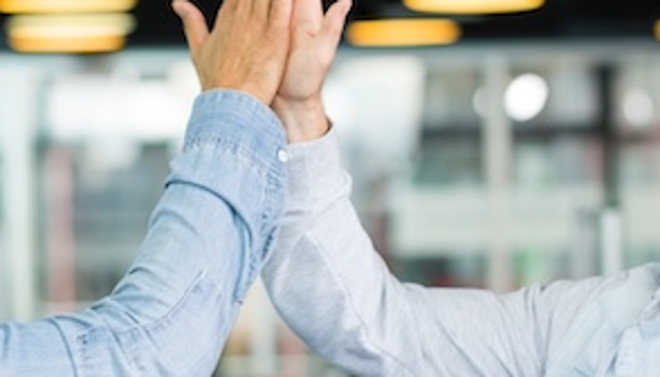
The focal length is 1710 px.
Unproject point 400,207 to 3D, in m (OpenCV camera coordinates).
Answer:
(0.32, 0.09, 7.75)

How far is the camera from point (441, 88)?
7.71m

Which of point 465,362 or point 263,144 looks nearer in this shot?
point 263,144

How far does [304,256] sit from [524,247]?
19.7 feet

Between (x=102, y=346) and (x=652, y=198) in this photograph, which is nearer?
(x=102, y=346)

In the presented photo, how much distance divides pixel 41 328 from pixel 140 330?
0.29 ft

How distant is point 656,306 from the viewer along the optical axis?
1.87 metres

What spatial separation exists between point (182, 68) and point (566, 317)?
5.78 m

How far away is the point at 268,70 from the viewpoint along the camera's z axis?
163 centimetres

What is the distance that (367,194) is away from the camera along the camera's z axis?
7.81 m

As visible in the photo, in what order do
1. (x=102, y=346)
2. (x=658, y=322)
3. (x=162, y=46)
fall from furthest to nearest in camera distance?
(x=162, y=46)
(x=658, y=322)
(x=102, y=346)

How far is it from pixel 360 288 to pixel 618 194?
20.1 feet

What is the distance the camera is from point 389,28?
23.2 feet

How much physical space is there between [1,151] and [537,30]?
2.46m

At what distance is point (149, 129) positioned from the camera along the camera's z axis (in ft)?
25.7

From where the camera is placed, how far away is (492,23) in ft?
24.8

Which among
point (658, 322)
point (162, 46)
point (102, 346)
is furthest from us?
point (162, 46)

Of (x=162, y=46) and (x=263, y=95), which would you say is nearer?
(x=263, y=95)

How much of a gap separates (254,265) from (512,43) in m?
6.11

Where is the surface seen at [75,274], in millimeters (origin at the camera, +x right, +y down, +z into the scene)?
(-1157, 393, 7754)

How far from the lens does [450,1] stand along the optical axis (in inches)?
207

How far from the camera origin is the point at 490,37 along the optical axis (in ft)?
24.9

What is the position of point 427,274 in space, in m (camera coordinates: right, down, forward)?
(0.44, 0.39, 7.74)
